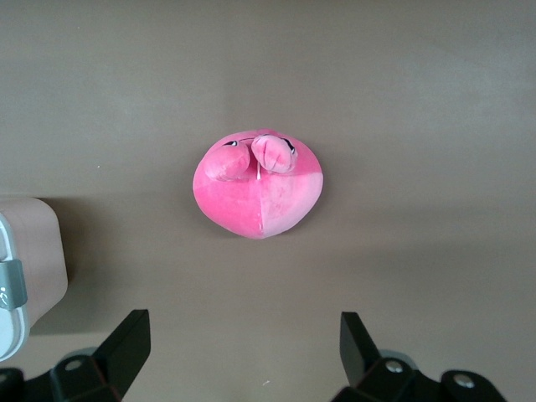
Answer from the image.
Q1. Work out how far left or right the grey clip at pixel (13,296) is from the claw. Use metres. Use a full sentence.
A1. The lateral shift required before the jaws line up with the grey clip at pixel (13,296) is 0.320 metres to the left.

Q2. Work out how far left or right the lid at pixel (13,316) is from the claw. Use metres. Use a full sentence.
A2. The lateral shift required before the jaws line up with the lid at pixel (13,316) is 0.329 metres to the left.

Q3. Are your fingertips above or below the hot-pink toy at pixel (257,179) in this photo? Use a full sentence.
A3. The fingertips appear below the hot-pink toy at pixel (257,179) in the photo.

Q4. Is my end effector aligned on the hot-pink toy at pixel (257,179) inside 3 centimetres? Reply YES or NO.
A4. NO.

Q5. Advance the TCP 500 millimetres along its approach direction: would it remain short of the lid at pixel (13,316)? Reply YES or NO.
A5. NO.

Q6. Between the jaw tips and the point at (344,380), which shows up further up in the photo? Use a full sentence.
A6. In the photo, the jaw tips appear further up.

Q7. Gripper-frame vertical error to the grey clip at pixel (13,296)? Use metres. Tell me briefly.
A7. It's 0.092 metres down in the gripper's frame.

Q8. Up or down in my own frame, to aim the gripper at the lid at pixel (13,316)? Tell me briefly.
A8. Shift down.

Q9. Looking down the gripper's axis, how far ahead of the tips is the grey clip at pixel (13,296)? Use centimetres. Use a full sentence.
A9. Depth-wise, along the approach, the grey clip at pixel (13,296) lies in front of the fingers by 24.8 centimetres.

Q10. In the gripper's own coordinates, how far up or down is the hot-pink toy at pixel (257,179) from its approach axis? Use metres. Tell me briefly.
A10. You'd move 0.060 metres up.

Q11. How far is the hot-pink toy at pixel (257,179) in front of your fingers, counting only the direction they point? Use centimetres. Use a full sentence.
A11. Only counting the approach direction, the hot-pink toy at pixel (257,179) is forward of the fingertip plane by 24.2 centimetres.

